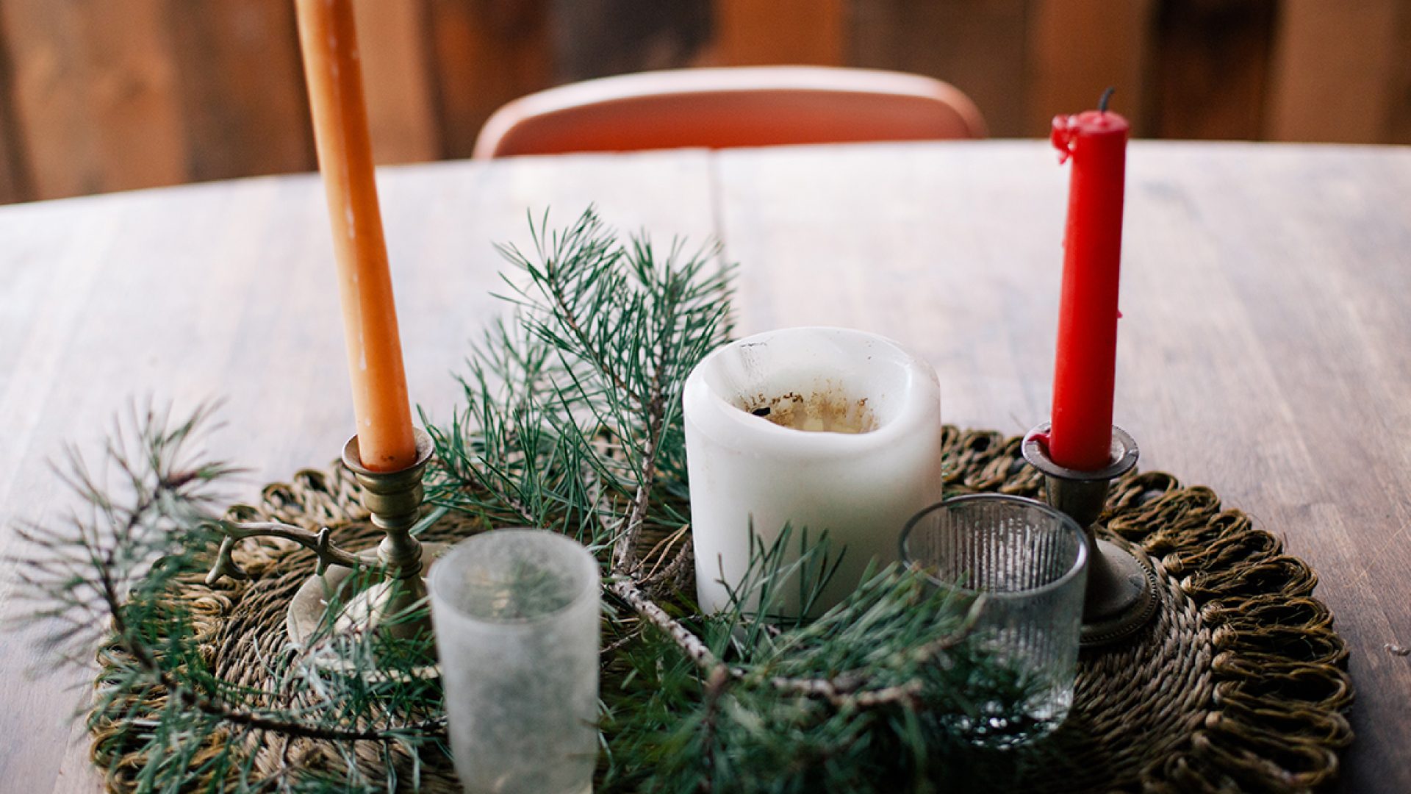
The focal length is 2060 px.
Query: gripper aperture needed for the white pillar candle seen at (808, 452), in centimeters?
Result: 8.5 centimeters
Query: Measure longest side of the red taper candle seen at (1088, 287). Give it in centimeters.
Result: 11.6 centimeters
Query: Tell me the distance from the camera to the woven rope trivet seen at (1126, 715). Give it in centimeters.
Result: 63.9 centimeters
Query: How far does the glass tumbler seen at (1009, 605) lie from the point of view of this shot, in centimeters?
Result: 58.1 centimeters
Query: I need to know which is larger in reality, the woven rope trivet seen at (1126, 715) or the glass tumbler seen at (1009, 605).
Result: The woven rope trivet
